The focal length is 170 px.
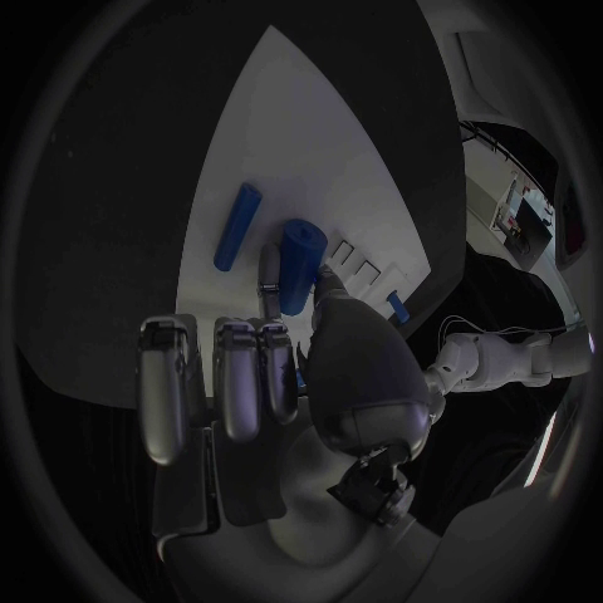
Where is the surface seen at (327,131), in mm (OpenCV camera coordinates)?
(20, -92, 91)

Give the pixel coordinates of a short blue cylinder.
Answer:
[300, 263]

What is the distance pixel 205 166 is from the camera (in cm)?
8.0

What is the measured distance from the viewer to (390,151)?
0.11 metres

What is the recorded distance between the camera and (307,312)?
0.21 metres

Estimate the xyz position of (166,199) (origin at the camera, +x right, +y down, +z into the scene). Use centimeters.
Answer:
(-8.5, -5.3, 8.3)

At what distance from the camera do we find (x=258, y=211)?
0.11 metres

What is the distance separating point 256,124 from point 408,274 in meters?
0.29

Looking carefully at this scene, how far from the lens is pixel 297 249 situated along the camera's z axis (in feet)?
0.38

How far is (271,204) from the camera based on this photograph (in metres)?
0.11

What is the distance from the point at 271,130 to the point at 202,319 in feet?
0.48

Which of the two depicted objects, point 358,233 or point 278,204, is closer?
point 278,204

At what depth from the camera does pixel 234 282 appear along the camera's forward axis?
14.1 cm

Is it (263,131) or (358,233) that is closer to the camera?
(263,131)

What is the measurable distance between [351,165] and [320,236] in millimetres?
53

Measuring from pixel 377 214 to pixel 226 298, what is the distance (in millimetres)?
162

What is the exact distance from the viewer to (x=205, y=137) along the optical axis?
0.236ft
